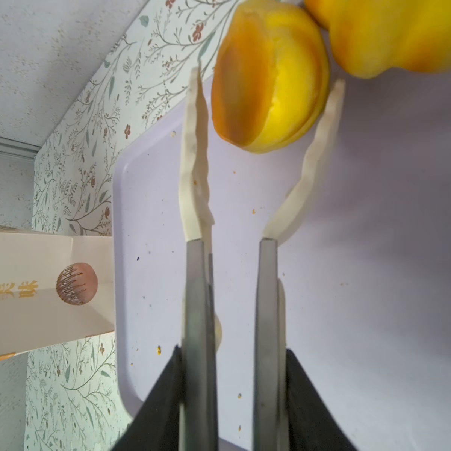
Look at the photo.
Q1. Is the tray seen at x=423, y=234 on the left or right of the gripper as seen in the photo?
a. left
b. right
A1. b

Q2. What's the planar correction from the current tool axis to the lumpy yellow loaf seen at x=415, y=31?
a. right: 6.1 cm, up: 10.2 cm
b. right: 6.1 cm, down: 10.2 cm
c. left: 6.1 cm, up: 10.2 cm
d. left: 6.1 cm, down: 10.2 cm
A2. a

Q3. In the tool frame, what's the up-or-down component of the offset to the tray seen at x=423, y=234 from the tool axis?
a. down: 2.9 cm
b. up: 2.9 cm
A3. b

Q4. So how far away from us is the tray seen at x=423, y=234 in this picture?
a. 6.2 cm
b. 11.7 cm
A4. b

